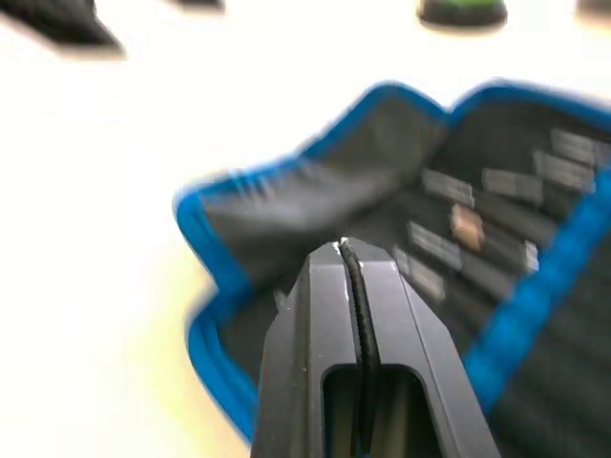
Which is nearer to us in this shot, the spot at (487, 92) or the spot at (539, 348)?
the spot at (539, 348)

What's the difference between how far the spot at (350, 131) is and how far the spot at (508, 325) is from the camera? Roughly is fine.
8 cm

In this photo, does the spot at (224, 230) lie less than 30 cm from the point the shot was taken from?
yes

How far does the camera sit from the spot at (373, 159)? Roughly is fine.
21 cm

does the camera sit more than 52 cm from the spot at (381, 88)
no

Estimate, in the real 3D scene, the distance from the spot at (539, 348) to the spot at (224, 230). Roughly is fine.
13 cm

